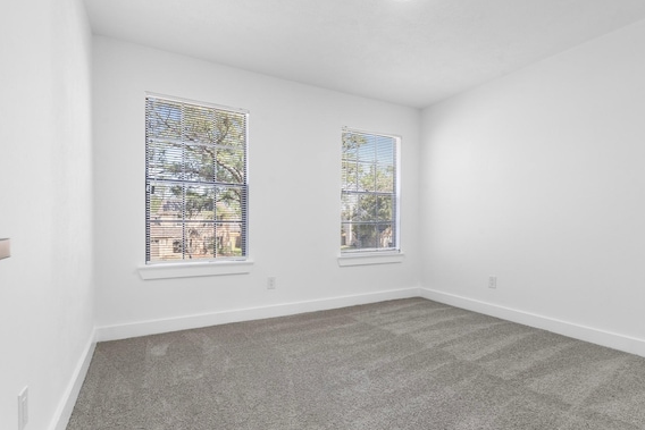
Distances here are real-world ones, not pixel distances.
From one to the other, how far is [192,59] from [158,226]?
1.60 meters

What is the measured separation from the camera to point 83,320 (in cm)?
233

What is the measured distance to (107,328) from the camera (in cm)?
289

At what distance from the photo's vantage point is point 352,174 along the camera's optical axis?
4.26 meters

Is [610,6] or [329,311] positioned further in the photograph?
[329,311]

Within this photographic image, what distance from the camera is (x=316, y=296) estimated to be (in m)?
3.90

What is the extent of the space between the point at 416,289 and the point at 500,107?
243 centimetres

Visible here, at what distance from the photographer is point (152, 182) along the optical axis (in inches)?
124

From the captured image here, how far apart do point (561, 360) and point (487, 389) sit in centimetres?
88

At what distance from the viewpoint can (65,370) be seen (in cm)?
177

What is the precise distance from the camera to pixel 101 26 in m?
2.79

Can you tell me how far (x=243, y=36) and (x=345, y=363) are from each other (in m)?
2.72

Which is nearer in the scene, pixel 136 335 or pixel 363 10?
pixel 363 10

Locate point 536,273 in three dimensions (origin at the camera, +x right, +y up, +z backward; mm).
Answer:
(2076, -574, -3303)

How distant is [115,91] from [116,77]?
12 centimetres

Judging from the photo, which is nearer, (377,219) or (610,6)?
(610,6)

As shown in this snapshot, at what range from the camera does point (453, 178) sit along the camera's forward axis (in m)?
4.19

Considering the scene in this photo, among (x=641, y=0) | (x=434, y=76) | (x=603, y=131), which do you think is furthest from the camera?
(x=434, y=76)

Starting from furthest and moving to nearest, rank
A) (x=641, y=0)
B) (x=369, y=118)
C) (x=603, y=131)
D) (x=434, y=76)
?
1. (x=369, y=118)
2. (x=434, y=76)
3. (x=603, y=131)
4. (x=641, y=0)

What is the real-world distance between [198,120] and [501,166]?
3.14 metres

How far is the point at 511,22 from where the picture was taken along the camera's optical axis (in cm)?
266

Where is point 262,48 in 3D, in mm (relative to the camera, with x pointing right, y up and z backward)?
(-527, 1480, -3093)

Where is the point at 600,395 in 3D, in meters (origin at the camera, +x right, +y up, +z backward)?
(1.63, -1.06, -1.99)
